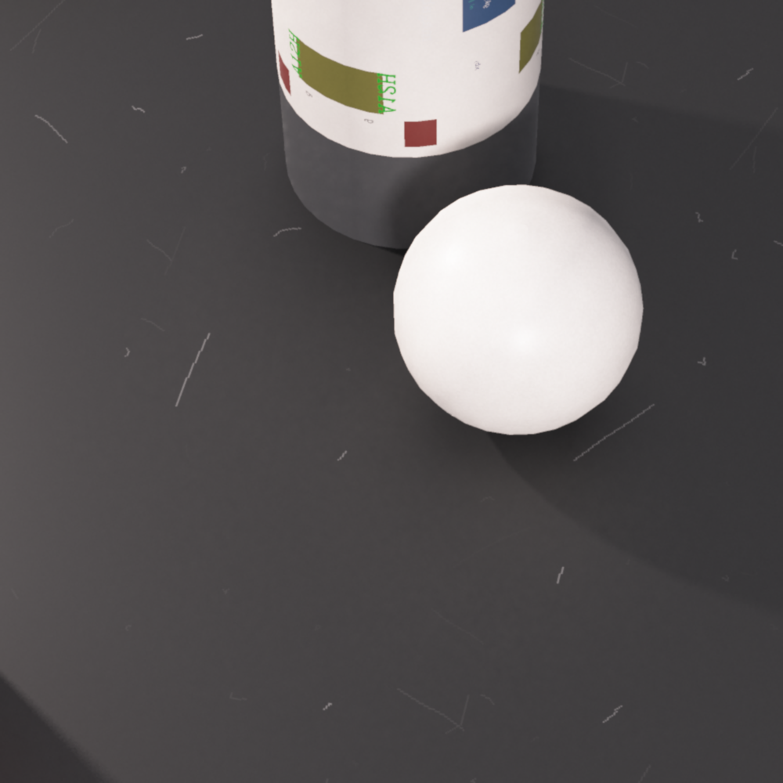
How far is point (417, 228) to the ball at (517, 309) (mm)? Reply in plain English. The segment joining point (417, 228) and the ball at (517, 309) has a length of 90 mm.
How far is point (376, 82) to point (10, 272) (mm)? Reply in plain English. The segment joining point (376, 82) and point (10, 272) has a length of 129 mm.
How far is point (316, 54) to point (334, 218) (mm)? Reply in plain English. The segment joining point (316, 54) and point (334, 218) has a length of 66 mm.
